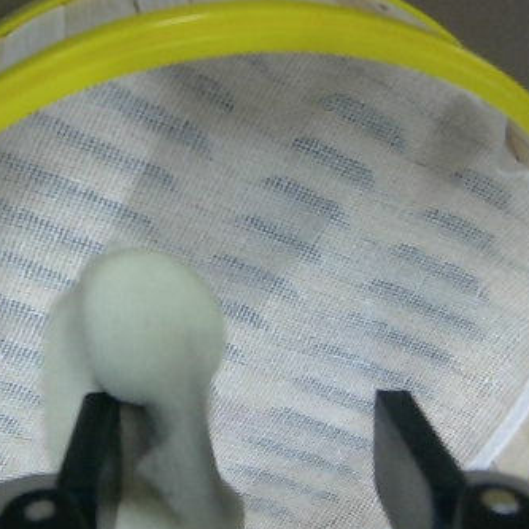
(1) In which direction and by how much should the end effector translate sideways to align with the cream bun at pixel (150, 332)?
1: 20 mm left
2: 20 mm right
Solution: 1: 20 mm left
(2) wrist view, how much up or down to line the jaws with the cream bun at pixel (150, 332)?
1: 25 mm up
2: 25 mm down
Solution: 1: 25 mm up
